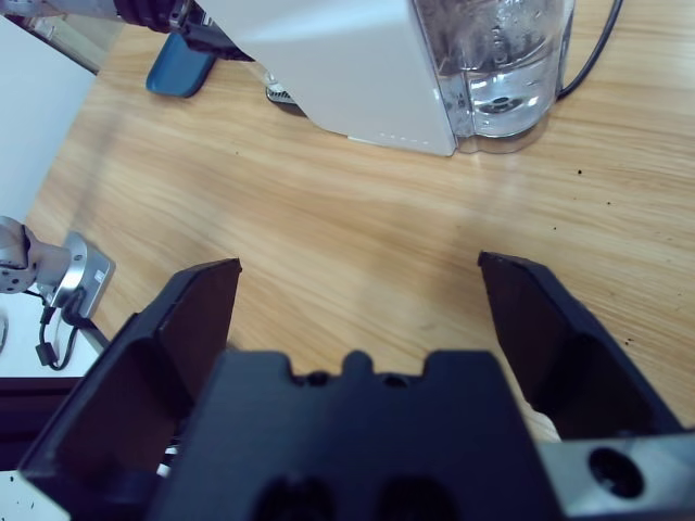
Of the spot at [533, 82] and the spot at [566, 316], the spot at [566, 316] is higher.
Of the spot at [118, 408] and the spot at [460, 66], the spot at [118, 408] is higher.
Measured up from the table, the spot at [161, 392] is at 0.224m.
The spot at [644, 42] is 0.000m above the table.
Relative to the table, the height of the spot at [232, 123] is 0.000m.
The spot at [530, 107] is 0.046m above the table.
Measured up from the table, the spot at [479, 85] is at 0.082m.
